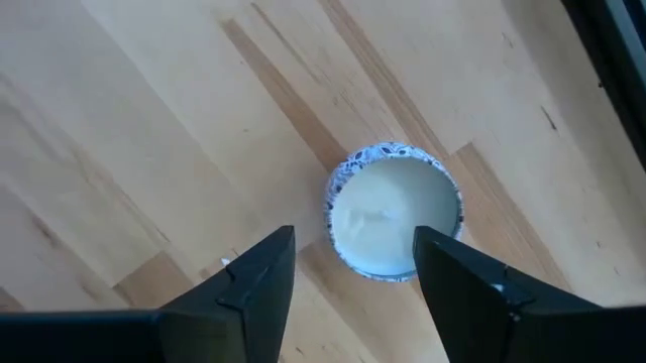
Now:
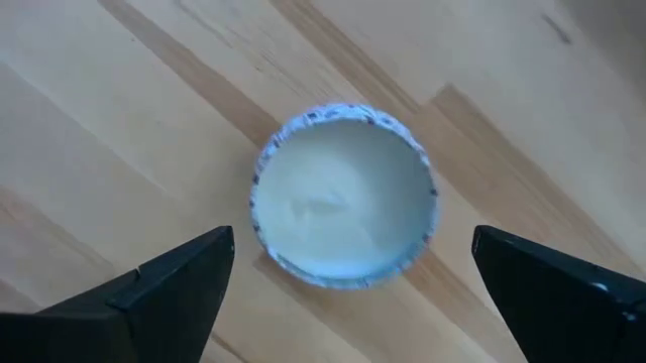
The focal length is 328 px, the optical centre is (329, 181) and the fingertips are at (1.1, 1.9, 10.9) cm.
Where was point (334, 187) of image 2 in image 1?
[388, 205]
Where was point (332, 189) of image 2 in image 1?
[386, 206]
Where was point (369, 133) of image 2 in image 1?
[426, 170]
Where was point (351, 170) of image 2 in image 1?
[405, 194]
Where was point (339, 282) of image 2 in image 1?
[380, 276]
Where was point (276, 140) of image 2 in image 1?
[359, 163]
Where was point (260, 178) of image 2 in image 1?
[342, 189]
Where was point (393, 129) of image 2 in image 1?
[442, 170]
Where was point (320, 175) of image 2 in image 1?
[381, 195]
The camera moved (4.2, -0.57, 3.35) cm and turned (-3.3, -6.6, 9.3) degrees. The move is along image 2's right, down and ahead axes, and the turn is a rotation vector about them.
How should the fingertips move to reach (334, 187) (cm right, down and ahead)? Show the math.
Same point in image 1: (388, 205)
Lens distortion: small
With the camera's turn undone = (388, 205) rotated by (3.3, 6.6, -9.3) degrees = (429, 173)
Parallax in x = 429 - 334 = 95 px
Pixels from centre = 429 - 329 = 100 px
Depth = (focal length × move right - pixels from centre × move ahead) / parallax = (328 × 4.2 - 100 × 3.35) / 95 = (1377.6 - 335) / 95 = 1042.6 / 95 = 11.0 cm
Right of the camera = (x - centre x) × depth / focal length = (334 - 329) × 11.0 / 328 = 0.2 cm
Down from the camera = (y - centre y) × depth / focal length = (187 - 181) × 11.0 / 328 = 0.2 cm
Offset = (right, down, depth) - fingertips = (0.2, 0.2, 11.0) - (1.1, 1.9, 10.9) = (-0.9, -1.7, 0.1) cm
Would the fingertips close on that exact spot? maybe
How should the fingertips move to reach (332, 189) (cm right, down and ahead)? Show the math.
Same point in image 1: (386, 206)
Lens distortion: small
With the camera's turn undone = (386, 206) rotated by (3.3, 6.6, -9.3) degrees = (427, 175)
Parallax in x = 427 - 332 = 95 px
Pixels from centre = 427 - 329 = 98 px
Depth = (focal length × move right - pixels from centre × move ahead) / parallax = (328 × 4.2 - 98 × 3.35) / 95 = (1377.6 - 328.3) / 95 = 1049.3 / 95 = 11.0 cm
Right of the camera = (x - centre x) × depth / focal length = (332 - 329) × 11.0 / 328 = 0.1 cm
Down from the camera = (y - centre y) × depth / focal length = (189 - 181) × 11.0 / 328 = 0.3 cm
Offset = (right, down, depth) - fingertips = (0.1, 0.3, 11.0) - (1.1, 1.9, 10.9) = (-1.0, -1.6, 0.1) cm
Would the fingertips close on that exact spot? maybe
